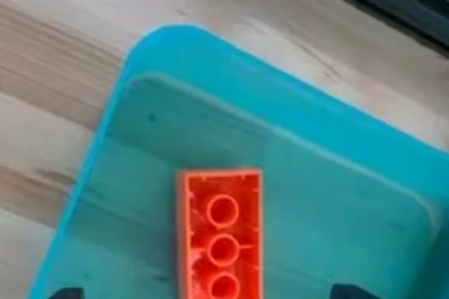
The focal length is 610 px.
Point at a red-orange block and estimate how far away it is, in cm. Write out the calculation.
Position in the image: (220, 249)
Edges: (177, 250), (262, 249)
Size in pixels = √((262 − 177)² + (250 − 249)²) = 85 px
Real size ≈ 3.5 cm
Depth = focal length × real size ÷ size in pixels = 610 × 3.5 ÷ 85 = 25.1 cm
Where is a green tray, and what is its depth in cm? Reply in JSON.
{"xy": [128, 205], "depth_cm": 26.3}
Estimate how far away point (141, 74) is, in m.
0.256
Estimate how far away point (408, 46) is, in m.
0.281
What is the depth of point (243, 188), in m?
0.253
